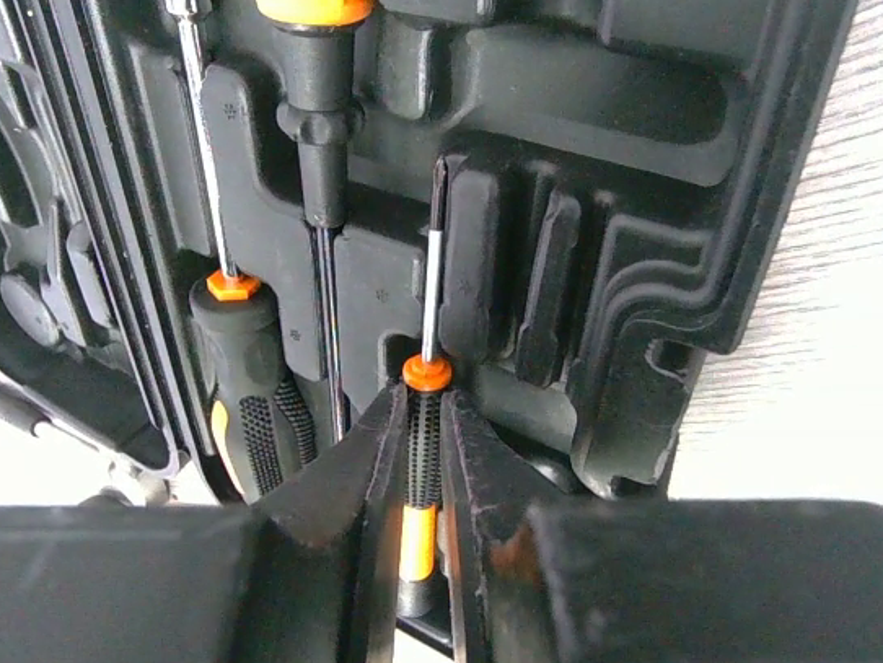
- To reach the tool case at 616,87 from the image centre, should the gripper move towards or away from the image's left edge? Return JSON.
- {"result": "away from"}
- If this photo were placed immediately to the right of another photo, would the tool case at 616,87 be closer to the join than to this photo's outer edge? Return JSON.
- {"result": "no"}
